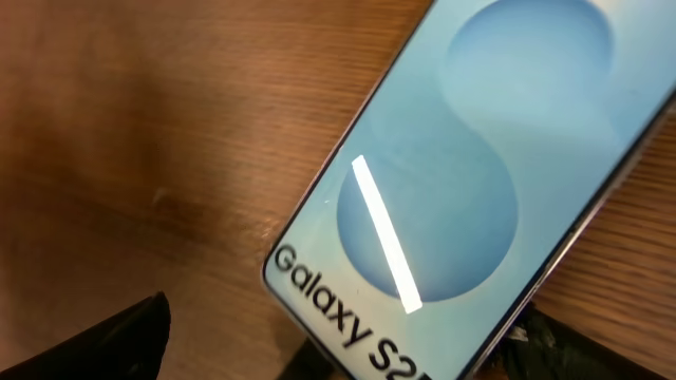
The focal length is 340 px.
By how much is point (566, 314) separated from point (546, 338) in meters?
0.03

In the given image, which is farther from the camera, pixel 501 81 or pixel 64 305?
pixel 64 305

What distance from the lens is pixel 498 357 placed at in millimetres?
102

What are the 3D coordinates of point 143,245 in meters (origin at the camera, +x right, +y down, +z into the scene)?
(-0.081, 0.024, 0.145)

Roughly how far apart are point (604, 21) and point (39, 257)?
9.43 inches

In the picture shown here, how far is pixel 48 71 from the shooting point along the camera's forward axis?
173mm

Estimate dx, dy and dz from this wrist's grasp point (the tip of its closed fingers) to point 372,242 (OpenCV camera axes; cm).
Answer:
(1.2, -1.8, 1.1)

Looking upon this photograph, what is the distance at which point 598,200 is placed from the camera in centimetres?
8.9

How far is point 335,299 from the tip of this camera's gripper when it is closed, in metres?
0.01

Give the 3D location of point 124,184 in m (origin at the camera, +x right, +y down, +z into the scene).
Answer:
(-0.093, -0.002, 0.151)

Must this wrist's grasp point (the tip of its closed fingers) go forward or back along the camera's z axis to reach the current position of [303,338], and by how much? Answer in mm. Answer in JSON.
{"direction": "forward", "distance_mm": 25}

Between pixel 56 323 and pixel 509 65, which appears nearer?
pixel 509 65

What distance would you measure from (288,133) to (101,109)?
0.322ft

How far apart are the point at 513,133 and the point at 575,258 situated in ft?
0.13

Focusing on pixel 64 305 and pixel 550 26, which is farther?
pixel 64 305

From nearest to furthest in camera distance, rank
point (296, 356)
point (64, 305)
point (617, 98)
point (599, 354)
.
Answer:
point (599, 354) → point (617, 98) → point (296, 356) → point (64, 305)

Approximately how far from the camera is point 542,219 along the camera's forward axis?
92 millimetres

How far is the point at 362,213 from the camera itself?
0.354 ft

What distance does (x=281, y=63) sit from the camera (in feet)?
0.44

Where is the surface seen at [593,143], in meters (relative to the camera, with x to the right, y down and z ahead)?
(0.069, -0.012, 0.090)

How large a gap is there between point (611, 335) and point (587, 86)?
0.227 ft

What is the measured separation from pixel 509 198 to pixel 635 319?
47 millimetres

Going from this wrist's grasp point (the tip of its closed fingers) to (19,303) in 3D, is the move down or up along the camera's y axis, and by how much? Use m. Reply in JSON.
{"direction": "down", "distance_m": 0.021}

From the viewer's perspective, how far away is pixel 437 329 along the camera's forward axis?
0.316ft

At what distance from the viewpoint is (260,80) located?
135mm

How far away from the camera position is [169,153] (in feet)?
0.47

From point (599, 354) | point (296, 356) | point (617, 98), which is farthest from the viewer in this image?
point (296, 356)
